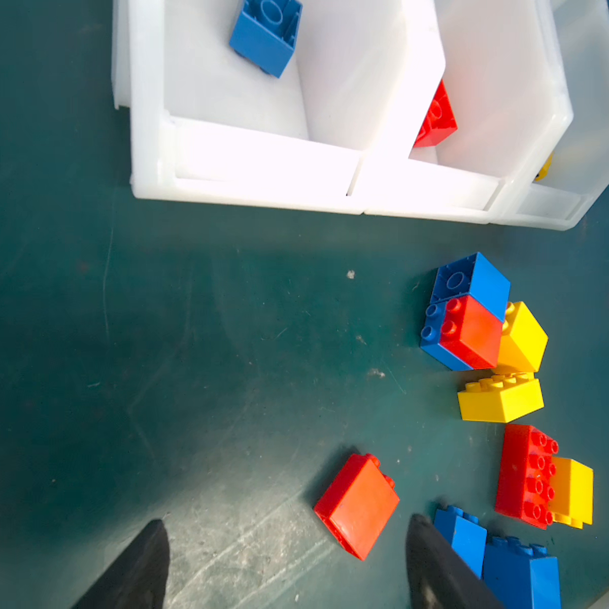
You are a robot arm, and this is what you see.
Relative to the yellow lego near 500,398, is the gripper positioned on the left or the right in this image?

Left.

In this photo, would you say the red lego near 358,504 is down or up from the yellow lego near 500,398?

Down.

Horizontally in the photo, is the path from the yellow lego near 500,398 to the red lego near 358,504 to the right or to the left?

Left.

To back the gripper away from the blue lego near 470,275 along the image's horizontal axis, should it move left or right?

Left.

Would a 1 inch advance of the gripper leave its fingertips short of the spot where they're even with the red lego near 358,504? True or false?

True.

